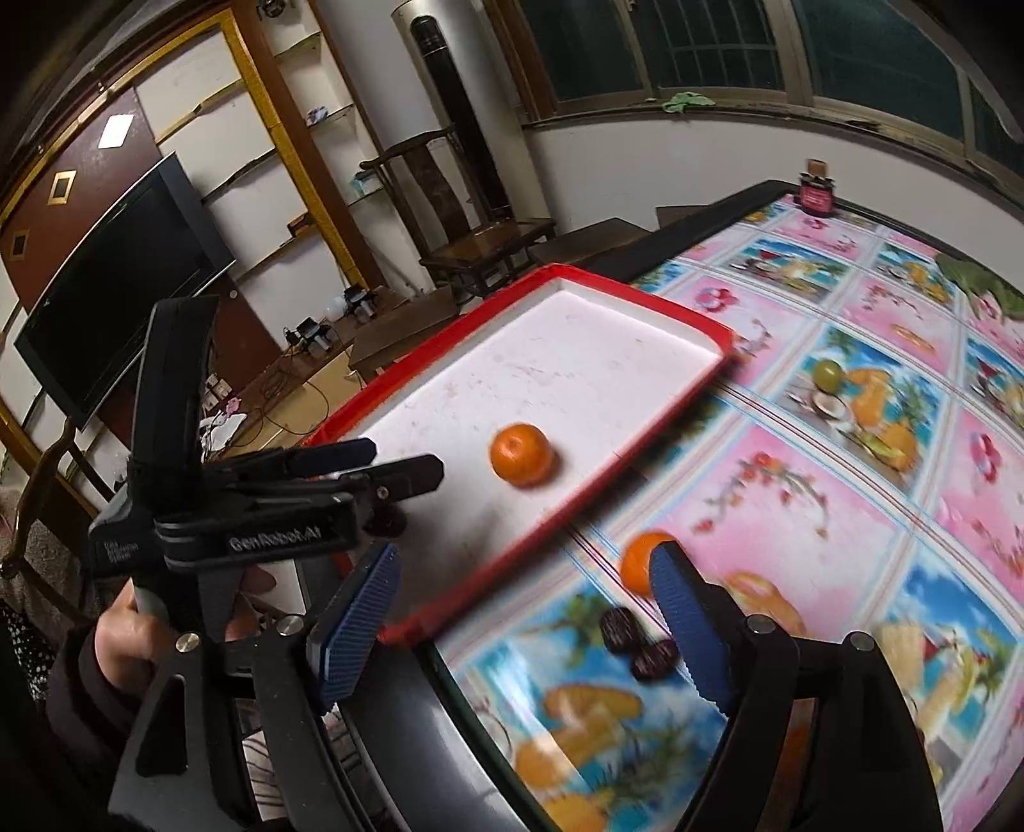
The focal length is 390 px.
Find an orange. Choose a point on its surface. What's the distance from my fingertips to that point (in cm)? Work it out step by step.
Where the fingertips would meet: pixel (525, 548), depth: about 12.9 cm
Orange: pixel (522, 454), depth: about 22.4 cm
Ahead = object depth - fingertip depth = 22.4 - 12.9 = 9.5 cm
Right of the fingertips: about -0.1 cm
Down from the fingertips: about -2.9 cm
Distance = sqrt(ahead^2 + right^2 + down^2) = sqrt(9.5^2 + (-0.1)^2 + (-2.9)^2) = 9.9 cm
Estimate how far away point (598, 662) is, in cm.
16.9
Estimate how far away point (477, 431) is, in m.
0.29
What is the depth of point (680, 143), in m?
1.11
